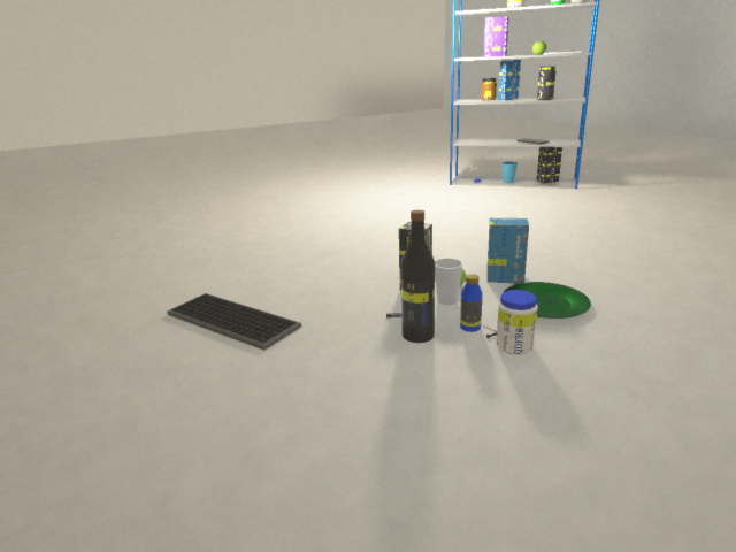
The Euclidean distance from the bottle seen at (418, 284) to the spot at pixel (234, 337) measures 1.5 ft.
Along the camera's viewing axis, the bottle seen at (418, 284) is 3.7 ft out.
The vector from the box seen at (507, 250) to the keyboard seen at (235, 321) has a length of 2.5 ft.
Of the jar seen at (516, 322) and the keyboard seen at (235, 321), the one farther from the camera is the keyboard.
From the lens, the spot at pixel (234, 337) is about 4.0 ft away.
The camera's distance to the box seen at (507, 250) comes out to 4.7 ft.
